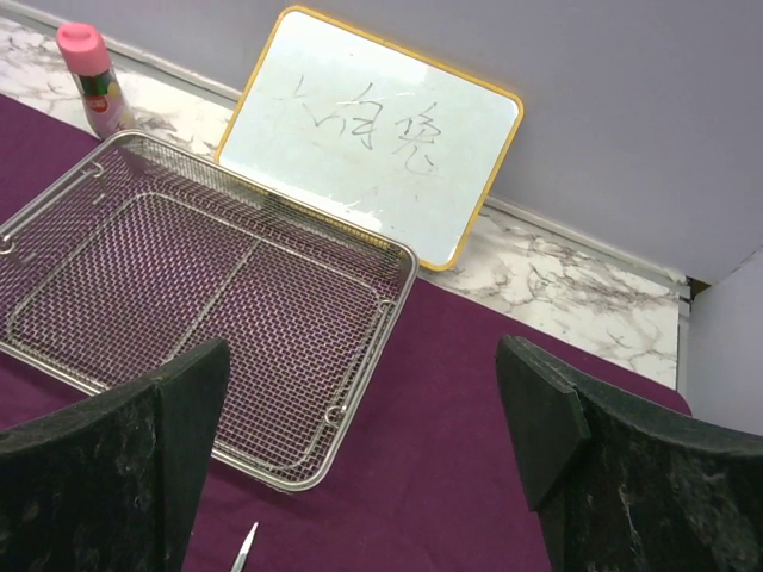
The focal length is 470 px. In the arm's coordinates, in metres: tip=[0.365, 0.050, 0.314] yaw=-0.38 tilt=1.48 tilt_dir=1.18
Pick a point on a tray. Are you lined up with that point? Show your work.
Tray: pixel (152, 253)
Where the gripper would land if lowered straight down: (317, 505)
Error right in the picture ~ -0.189 m
Error up in the picture ~ 0.240 m
Picture right, in the arm's axes = (cos(yaw), sin(yaw)) = (cos(-0.38), sin(-0.38)) = (0.929, -0.371)
Picture up, in the arm's axes = (-sin(yaw), cos(yaw)) = (0.371, 0.929)
Move = error right * picture right + error up * picture up = -0.189 * (0.929, -0.371) + 0.240 * (0.371, 0.929) = (-0.087, 0.293) m
Goal = tip + move = (0.365, 0.050) + (-0.087, 0.293) = (0.278, 0.343) m
Distance to move = sqrt((-0.087)**2 + 0.293**2) = 0.306 m
Lined up (within 0.02 m)? 0.306 >= 0.02, so no
